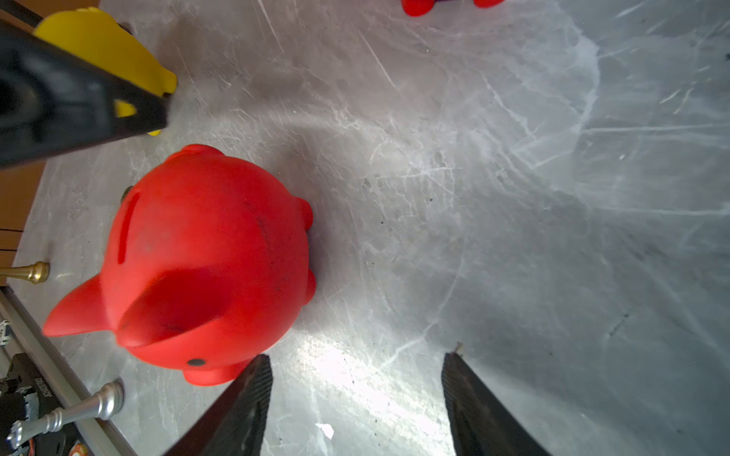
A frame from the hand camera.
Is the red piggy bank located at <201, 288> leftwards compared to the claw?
yes
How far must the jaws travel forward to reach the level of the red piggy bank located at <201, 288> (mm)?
approximately 24 mm
